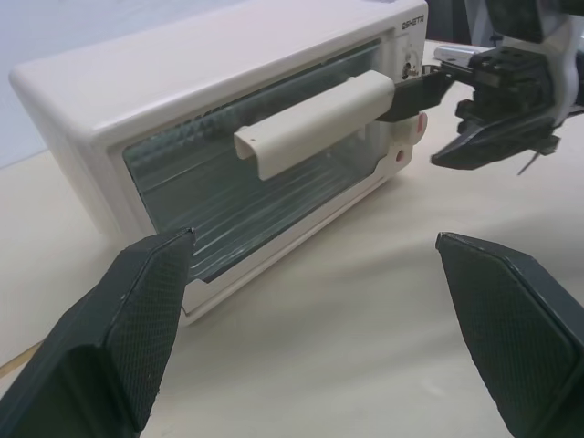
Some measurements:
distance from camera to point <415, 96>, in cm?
29.1 cm.
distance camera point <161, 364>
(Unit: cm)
7.7 cm.
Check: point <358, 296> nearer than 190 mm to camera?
Nope.
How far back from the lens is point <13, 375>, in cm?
27.9 cm.
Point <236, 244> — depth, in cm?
30.9 cm.
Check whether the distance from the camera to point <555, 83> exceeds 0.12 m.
Yep.
